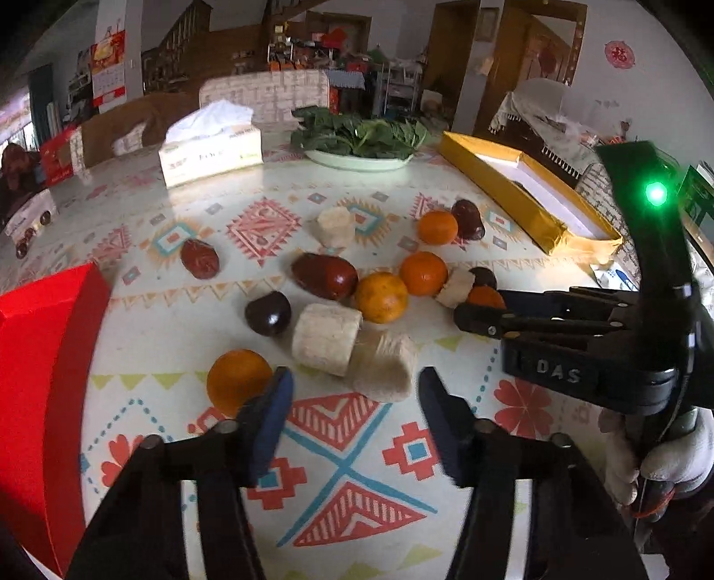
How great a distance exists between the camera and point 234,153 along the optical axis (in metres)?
0.298

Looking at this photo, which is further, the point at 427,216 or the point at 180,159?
the point at 180,159

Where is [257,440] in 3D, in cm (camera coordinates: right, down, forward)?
(-3.1, 4.4, 7.4)

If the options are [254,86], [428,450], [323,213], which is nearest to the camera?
[428,450]

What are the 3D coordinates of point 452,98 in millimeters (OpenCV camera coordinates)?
(1168, -2439, 2499)

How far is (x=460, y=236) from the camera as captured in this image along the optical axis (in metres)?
0.266

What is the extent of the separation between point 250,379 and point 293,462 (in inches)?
1.91

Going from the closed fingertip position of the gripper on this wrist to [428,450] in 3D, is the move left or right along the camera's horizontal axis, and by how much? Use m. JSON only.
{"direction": "right", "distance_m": 0.040}

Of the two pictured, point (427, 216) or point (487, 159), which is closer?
point (427, 216)

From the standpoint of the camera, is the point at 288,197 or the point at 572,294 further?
the point at 288,197

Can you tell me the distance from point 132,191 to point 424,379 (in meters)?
0.449

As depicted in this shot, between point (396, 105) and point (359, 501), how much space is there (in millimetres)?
4185

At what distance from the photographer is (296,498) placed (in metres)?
0.108

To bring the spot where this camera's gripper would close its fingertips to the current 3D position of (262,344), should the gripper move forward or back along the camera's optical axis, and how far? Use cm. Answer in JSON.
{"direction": "forward", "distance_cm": 3.2}

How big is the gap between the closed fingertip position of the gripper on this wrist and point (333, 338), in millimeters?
20

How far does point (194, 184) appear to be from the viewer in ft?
0.959

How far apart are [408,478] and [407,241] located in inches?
7.74

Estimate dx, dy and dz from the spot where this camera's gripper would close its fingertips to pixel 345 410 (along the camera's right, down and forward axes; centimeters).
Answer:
(-0.5, 2.6, 1.2)

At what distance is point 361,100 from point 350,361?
4.189 metres

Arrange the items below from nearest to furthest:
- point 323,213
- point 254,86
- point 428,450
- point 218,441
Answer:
1. point 218,441
2. point 428,450
3. point 323,213
4. point 254,86

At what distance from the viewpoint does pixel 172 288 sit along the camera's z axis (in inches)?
7.16

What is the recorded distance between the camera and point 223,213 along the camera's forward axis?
25.1 centimetres

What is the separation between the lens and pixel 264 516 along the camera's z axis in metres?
0.099

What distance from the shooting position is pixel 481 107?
6.701ft

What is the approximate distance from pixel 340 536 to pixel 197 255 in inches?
7.88

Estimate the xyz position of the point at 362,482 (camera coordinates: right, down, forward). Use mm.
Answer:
(3, 92, 117)

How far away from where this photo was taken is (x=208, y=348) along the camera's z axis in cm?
15.6
